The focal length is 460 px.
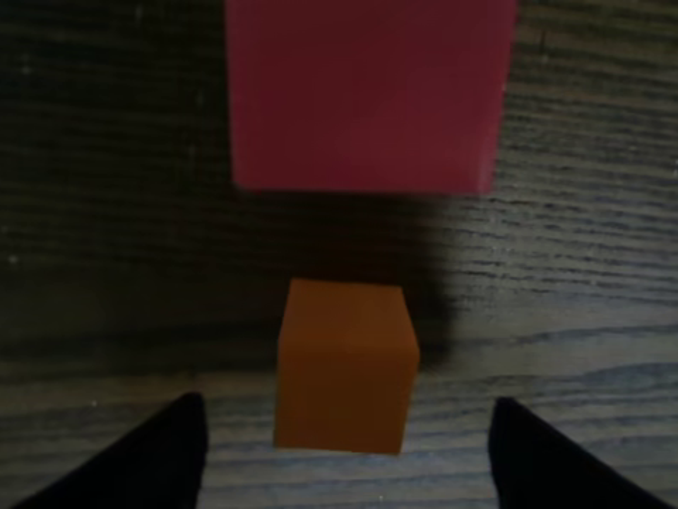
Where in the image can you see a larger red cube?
(366,91)

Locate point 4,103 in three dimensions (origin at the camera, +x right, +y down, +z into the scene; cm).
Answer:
(-6.6, -3.0, 9.0)

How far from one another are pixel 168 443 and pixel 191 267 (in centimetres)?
3.9

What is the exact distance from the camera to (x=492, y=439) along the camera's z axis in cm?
9.3

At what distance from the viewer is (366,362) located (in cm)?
8.2

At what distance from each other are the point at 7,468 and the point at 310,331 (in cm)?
10.2

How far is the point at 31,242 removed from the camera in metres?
0.101

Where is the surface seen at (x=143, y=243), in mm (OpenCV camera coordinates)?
(-43, -2, 101)

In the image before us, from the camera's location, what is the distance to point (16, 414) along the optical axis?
0.383 feet

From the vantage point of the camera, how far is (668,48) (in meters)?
0.089

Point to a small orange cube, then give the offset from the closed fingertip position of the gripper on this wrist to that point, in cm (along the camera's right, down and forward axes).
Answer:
(345, 366), offset (0.0, -1.6, -1.4)

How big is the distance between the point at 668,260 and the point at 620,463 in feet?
0.199

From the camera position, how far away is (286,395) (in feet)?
0.277

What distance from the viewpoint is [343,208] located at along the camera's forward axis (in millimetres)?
99

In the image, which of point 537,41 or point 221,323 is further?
point 221,323

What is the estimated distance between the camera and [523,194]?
99 millimetres

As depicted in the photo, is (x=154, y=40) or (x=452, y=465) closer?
(x=154, y=40)
